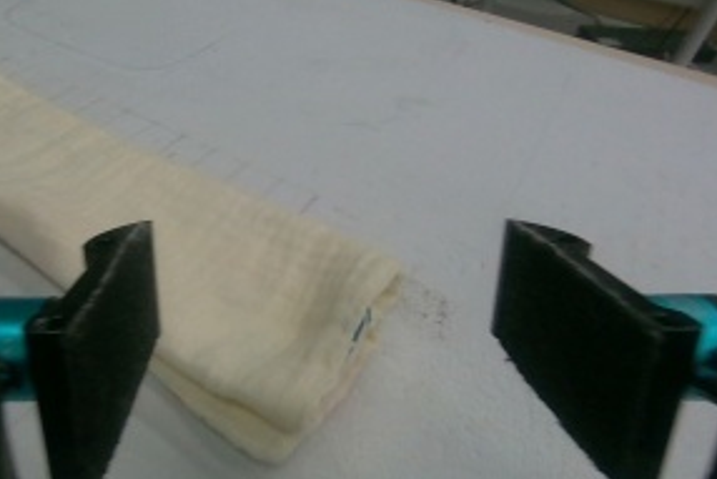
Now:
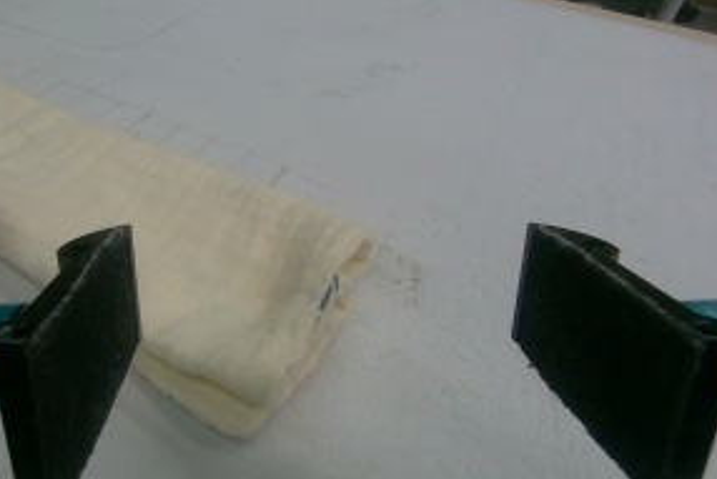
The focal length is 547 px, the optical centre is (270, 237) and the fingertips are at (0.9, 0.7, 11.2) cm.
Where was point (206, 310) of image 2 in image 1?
[240, 334]
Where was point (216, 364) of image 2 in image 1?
[251, 390]
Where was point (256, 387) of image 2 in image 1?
[291, 414]
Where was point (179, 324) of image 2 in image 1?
[214, 348]
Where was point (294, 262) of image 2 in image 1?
[327, 292]
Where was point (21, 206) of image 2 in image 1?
[64, 223]
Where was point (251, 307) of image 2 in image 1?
[284, 334]
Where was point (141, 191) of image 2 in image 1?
[178, 214]
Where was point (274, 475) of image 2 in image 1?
out of view
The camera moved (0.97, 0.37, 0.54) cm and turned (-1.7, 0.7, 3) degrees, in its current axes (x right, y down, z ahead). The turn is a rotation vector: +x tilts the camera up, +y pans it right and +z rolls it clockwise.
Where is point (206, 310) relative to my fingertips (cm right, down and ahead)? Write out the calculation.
Match in image 1: (240, 334)
Lens distortion: small
Corrected for the turn = (240, 334) rotated by (1.7, -0.7, -3) degrees = (238, 319)
Parallax in x = 238 - 206 = 32 px
Pixels from centre = 238 - 270 = -32 px
Depth = (focal length × move right - pixels from centre × move ahead) / parallax = (547 × 0.97 - (-32) × 0.54) / 32 = (530.59 - (-17.28)) / 32 = 547.87 / 32 = 17.1 cm
Right of the camera = (x - centre x) × depth / focal length = (206 - 270) × 17.1 / 547 = -2.0 cm
Down from the camera = (y - centre y) × depth / focal length = (310 - 237) × 17.1 / 547 = 2.3 cm
Offset = (right, down, depth) - fingertips = (-2.0, 2.3, 17.1) - (0.9, 0.7, 11.2) = (-2.9, 1.6, 5.9) cm
Between the fingers? no
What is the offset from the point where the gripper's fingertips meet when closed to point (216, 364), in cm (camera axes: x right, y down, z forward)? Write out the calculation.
Match in image 1: (251, 390)
Lens distortion: small
Corrected for the turn = (251, 390) rotated by (1.7, -0.7, -3) degrees = (252, 374)
Parallax in x = 252 - 216 = 36 px
Pixels from centre = 252 - 270 = -18 px
Depth = (focal length × move right - pixels from centre × move ahead) / parallax = (547 × 0.97 - (-18) × 0.54) / 36 = (530.59 - (-9.72)) / 36 = 540.31 / 36 = 15.0 cm
Right of the camera = (x - centre x) × depth / focal length = (216 - 270) × 15.0 / 547 = -1.5 cm
Down from the camera = (y - centre y) × depth / focal length = (364 - 237) × 15.0 / 547 = 3.5 cm
Offset = (right, down, depth) - fingertips = (-1.5, 3.5, 15.0) - (0.9, 0.7, 11.2) = (-2.4, 2.8, 3.8) cm
Between the fingers? no
